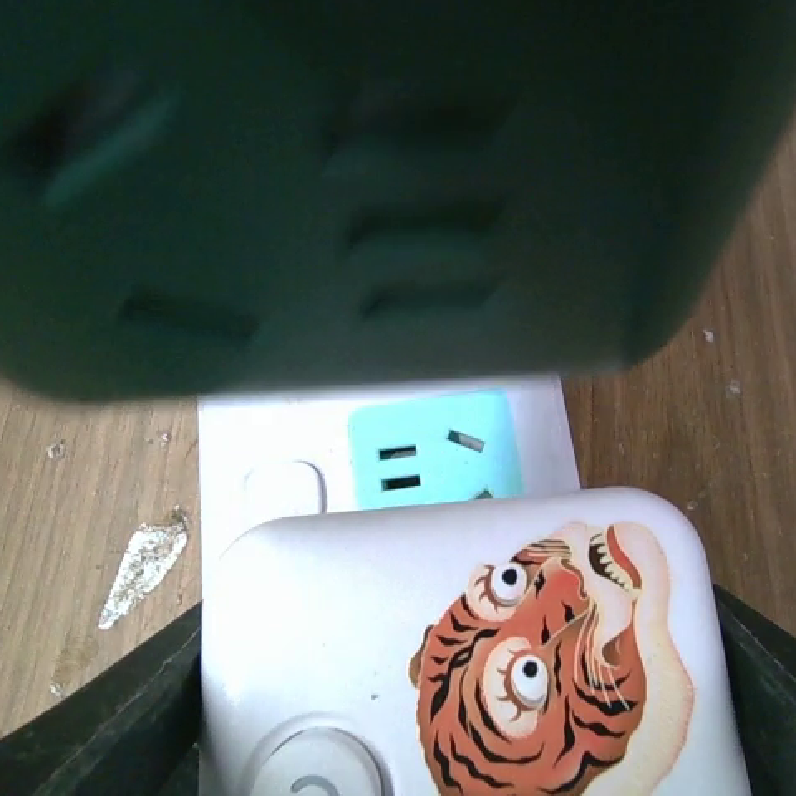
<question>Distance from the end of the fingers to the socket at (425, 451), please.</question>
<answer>Roughly 1.7 in.</answer>
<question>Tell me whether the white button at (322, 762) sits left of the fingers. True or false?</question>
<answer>True.</answer>
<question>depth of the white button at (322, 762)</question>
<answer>That's 2.4 in.</answer>
